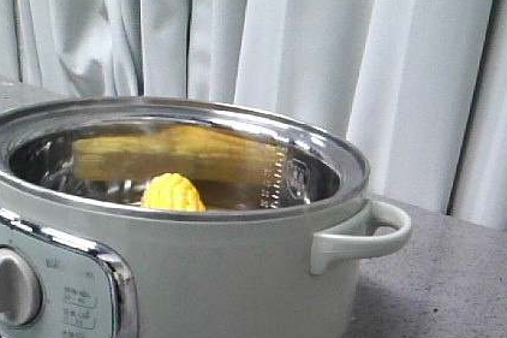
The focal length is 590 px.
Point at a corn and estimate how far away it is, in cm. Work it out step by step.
Location: (168, 190)
Edge pixels: (146, 190), (199, 193)
Size in the image = sqrt((199 - 146)**2 + (193 - 190)**2) = 53 px
True size ~ 3.9 cm
Depth = focal length * true size / size in the image = 590 * 3.9 / 53 = 43.4 cm
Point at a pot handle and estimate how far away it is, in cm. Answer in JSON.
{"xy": [343, 241], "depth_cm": 30.4}
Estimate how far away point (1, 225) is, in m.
0.290
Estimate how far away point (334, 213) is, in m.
0.319
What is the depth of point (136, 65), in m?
0.917
